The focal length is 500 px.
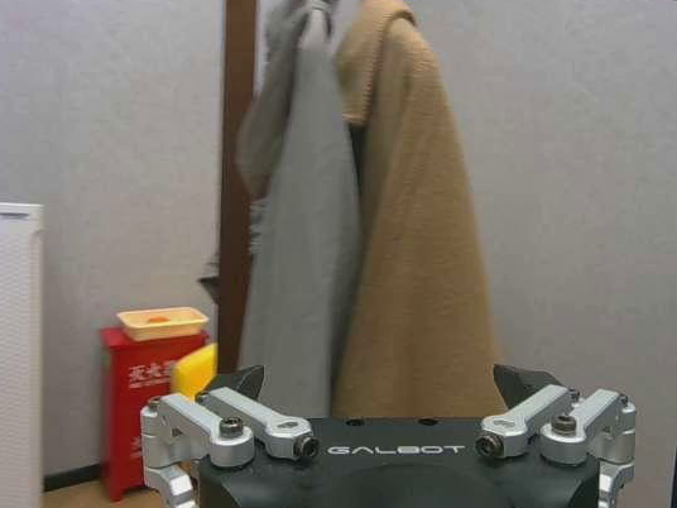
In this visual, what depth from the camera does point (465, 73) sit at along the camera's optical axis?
1901 mm

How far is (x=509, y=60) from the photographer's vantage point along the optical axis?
1.784 metres

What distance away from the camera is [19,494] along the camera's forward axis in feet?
4.915

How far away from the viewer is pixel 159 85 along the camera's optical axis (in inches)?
76.12

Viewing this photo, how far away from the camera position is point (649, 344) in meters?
1.516

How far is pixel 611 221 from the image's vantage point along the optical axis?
5.177 feet

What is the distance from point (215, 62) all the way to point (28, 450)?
152.0 centimetres

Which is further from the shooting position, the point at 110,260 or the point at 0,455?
the point at 110,260

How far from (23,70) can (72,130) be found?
0.760 feet

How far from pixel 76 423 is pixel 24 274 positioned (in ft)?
2.532

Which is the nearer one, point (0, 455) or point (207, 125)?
point (0, 455)

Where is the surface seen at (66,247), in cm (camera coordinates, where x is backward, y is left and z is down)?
(-183.7, 99.0, -2.4)

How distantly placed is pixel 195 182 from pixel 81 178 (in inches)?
16.26

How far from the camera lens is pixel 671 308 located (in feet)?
4.841

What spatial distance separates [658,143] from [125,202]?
1.851 metres

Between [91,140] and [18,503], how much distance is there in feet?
3.963

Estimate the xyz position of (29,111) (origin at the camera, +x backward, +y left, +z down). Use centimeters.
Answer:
(-172.2, 104.9, -48.3)

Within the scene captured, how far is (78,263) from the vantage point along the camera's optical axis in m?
1.866

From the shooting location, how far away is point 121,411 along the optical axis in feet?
5.903

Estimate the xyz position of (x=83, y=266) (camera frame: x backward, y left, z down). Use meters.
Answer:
(-1.878, 0.947, 0.046)
